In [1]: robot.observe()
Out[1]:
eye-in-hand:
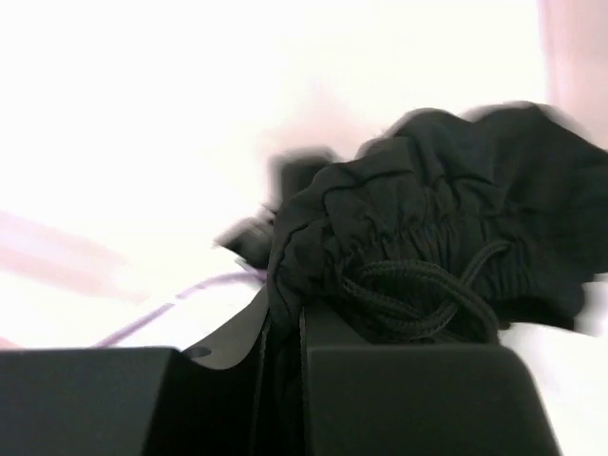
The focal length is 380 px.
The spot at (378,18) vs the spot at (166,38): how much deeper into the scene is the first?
3.0 inches
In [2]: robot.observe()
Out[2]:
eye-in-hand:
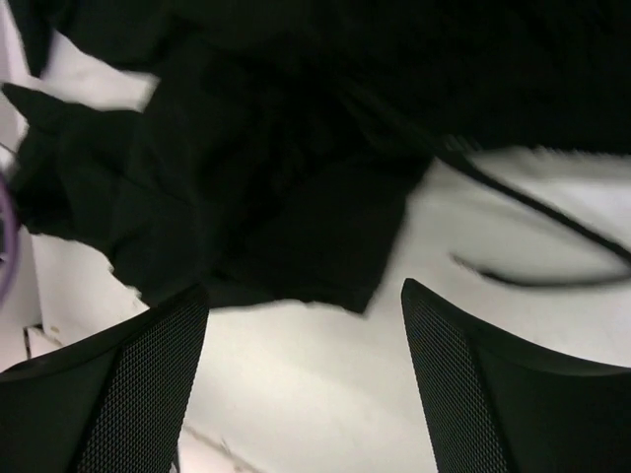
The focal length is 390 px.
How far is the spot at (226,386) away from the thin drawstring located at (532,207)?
10.7 inches
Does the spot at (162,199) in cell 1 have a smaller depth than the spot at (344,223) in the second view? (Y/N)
N
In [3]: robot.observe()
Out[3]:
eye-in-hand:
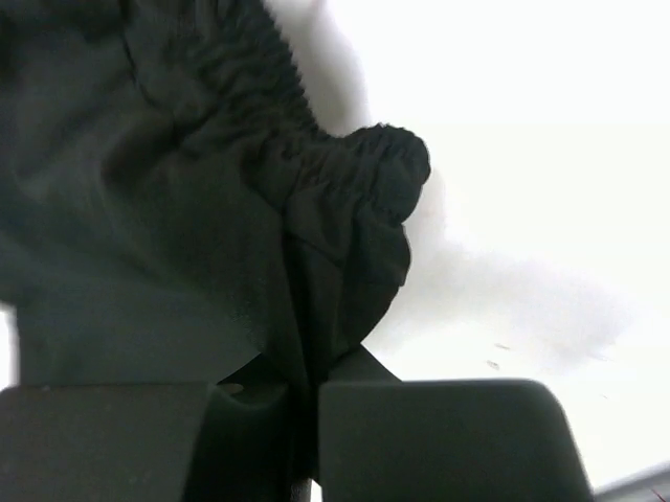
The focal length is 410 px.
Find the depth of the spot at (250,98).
5.9 inches
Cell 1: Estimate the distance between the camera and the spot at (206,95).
18.4 inches
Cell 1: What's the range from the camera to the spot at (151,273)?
22.0 inches
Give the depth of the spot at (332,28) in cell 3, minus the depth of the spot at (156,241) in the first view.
-14.8 inches
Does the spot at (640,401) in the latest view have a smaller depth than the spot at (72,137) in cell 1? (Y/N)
Y
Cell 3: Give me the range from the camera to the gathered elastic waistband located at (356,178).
5.3 inches
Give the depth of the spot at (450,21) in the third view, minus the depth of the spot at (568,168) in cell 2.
-1.1 inches
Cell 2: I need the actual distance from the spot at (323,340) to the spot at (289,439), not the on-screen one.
3.8 inches
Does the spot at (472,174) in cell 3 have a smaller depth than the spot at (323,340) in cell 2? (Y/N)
Y
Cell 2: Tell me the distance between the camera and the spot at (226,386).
13.0 inches
